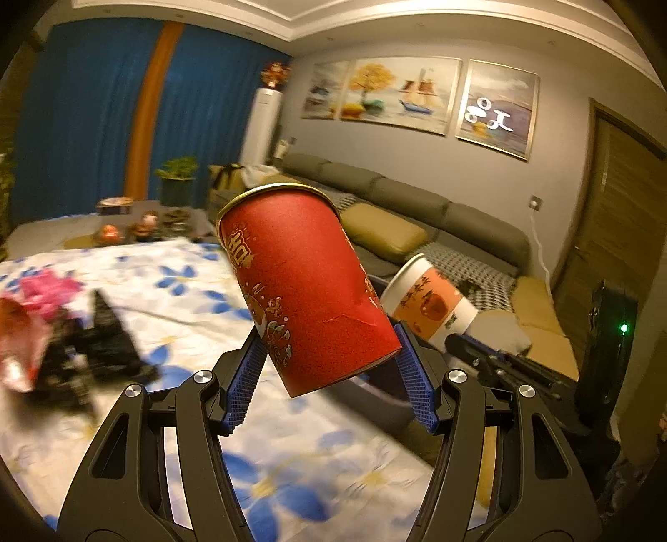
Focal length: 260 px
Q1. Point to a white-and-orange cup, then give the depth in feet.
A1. x=429, y=299, 0.7 ft

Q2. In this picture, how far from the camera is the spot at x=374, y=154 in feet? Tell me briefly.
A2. I'd estimate 7.1 ft.

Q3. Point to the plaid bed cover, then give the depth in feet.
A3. I can't spot any plaid bed cover.

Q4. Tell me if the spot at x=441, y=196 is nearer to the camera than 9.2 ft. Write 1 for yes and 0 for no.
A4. 1

